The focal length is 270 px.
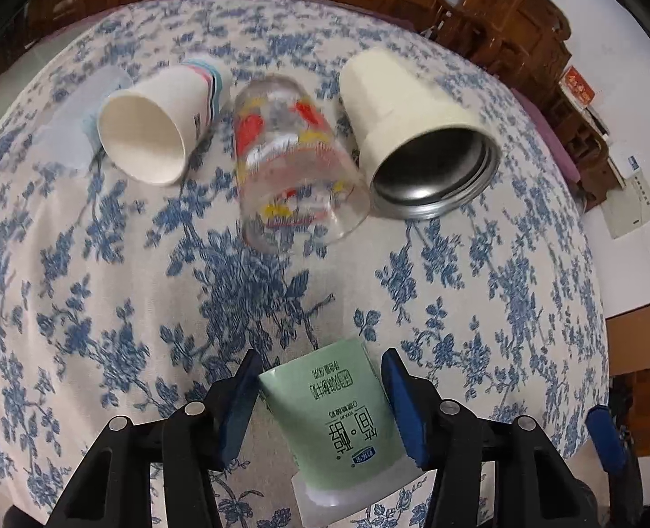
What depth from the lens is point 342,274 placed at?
0.553 ft

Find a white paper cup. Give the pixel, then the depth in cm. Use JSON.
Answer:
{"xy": [154, 131], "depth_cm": 13.2}

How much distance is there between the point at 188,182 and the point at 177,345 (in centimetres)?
10.5

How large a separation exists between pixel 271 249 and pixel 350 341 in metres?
0.080

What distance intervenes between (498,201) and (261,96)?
0.258 metres

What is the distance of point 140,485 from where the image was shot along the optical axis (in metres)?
0.039

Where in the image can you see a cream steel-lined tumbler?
[417,139]

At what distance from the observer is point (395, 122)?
0.437 ft

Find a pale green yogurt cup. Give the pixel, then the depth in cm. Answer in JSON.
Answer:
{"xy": [341, 420], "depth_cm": 8.3}

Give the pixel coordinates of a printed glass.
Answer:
[292, 161]

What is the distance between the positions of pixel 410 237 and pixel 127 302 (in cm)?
19.2

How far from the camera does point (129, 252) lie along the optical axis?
136 millimetres

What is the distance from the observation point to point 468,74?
0.413 m

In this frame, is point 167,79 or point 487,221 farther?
point 487,221

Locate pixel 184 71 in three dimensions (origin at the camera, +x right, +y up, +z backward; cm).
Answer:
(-8.8, 12.5, -12.6)

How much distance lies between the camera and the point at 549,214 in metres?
0.299

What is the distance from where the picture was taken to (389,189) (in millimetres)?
192

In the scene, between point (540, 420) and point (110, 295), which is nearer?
point (110, 295)

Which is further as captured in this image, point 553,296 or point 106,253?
point 553,296

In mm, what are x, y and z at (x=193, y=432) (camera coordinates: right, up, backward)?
(-35, -44, -57)

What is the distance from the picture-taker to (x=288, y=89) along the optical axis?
0.143 metres
